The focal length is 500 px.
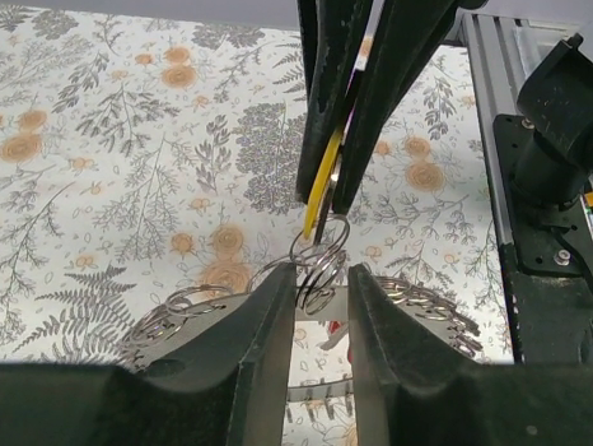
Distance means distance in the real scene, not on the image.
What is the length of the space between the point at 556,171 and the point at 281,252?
0.251m

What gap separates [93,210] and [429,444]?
459 millimetres

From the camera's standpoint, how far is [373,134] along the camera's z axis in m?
0.120

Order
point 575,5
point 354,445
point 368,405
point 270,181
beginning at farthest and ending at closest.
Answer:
point 575,5 > point 270,181 > point 354,445 > point 368,405

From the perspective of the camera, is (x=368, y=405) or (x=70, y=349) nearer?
(x=368, y=405)

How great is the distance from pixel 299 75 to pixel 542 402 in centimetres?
57.9

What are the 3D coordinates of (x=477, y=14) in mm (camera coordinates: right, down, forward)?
(252, -290, 663)

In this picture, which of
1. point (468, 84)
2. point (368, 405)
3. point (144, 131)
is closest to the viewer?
point (368, 405)

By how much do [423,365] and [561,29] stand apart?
0.729 m

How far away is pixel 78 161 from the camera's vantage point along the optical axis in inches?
19.63

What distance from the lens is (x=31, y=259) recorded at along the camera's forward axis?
0.431 meters

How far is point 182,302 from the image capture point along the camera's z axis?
0.398 meters

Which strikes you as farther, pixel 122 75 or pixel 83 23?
pixel 83 23

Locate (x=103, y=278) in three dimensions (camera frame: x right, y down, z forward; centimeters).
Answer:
(-15.9, 4.6, 42.1)

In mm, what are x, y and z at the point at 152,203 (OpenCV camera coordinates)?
(-133, -18, 467)

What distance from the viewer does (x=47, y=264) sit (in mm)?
428

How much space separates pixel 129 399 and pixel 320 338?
1.184 feet

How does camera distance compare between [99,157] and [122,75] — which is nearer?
[99,157]

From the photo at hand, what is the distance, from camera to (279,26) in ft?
2.297

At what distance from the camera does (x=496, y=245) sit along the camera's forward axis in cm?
44.3

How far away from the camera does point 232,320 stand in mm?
101

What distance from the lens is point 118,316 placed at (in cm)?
40.0

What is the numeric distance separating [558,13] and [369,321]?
71.8cm
